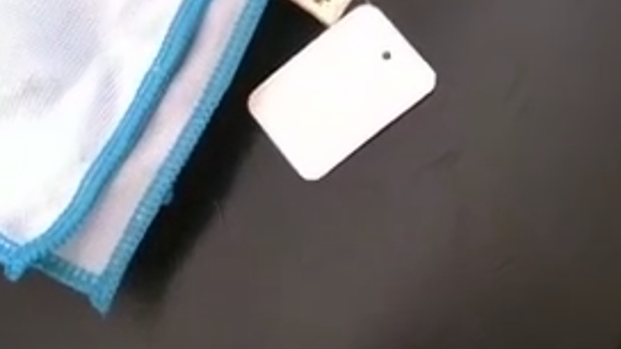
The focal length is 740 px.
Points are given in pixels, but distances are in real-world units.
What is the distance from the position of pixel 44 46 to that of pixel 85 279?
0.218 ft

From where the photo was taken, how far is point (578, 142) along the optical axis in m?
0.220

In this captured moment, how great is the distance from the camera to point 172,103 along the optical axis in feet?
0.683

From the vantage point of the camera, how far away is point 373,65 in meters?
0.234

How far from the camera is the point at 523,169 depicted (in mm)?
220

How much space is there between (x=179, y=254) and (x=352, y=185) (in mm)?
57

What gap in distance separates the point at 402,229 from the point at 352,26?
0.216 ft

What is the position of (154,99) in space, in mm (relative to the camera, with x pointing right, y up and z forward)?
(-43, 20, 206)

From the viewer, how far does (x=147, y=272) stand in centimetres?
22.7

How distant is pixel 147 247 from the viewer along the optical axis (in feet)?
0.751

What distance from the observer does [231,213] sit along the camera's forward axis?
22.8 centimetres

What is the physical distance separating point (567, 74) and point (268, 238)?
0.102 m

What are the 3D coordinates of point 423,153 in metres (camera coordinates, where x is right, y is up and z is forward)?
(0.034, 0.006, 0.225)

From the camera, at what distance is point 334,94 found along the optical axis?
0.233m

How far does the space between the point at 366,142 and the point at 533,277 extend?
0.063 metres

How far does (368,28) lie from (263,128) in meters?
0.045

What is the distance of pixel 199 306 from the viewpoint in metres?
0.222

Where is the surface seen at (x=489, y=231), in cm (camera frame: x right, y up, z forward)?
(5.2, -1.7, 21.7)
